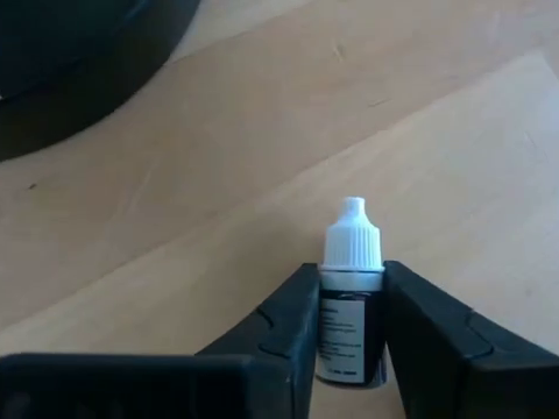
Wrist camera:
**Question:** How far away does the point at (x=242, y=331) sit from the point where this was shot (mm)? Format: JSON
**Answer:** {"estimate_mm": 66}

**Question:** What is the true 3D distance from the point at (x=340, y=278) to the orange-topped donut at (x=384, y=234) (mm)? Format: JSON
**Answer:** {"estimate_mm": null}

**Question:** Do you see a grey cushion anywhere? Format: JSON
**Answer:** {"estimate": false}

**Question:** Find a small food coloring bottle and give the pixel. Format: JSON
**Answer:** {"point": [349, 314]}

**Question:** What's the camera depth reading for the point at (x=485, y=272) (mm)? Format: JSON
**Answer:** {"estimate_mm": 114}

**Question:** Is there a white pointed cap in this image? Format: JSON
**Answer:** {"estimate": true}

